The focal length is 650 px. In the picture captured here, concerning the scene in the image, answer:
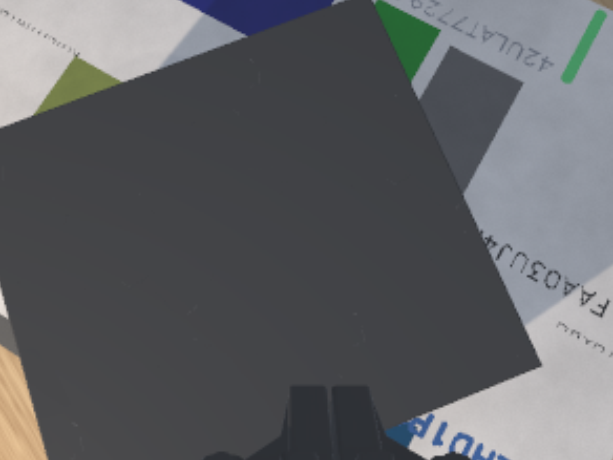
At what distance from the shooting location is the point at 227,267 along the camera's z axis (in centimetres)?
24.2

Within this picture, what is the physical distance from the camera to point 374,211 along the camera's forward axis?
9.67 inches

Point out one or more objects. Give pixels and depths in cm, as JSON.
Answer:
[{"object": "box", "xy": [234, 259], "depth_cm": 24.3}]

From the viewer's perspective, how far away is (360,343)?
238 millimetres

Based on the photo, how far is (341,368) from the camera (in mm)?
236

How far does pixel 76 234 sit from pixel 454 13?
0.241m

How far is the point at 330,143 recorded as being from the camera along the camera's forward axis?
0.250m

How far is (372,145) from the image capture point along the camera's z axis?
25.0 centimetres

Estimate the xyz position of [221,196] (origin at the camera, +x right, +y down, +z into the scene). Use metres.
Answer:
(-0.033, -0.013, 0.247)

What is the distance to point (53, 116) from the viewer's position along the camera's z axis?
9.95 inches

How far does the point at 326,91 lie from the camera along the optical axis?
0.254 meters

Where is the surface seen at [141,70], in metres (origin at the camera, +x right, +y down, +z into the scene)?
(-0.093, -0.090, 0.358)
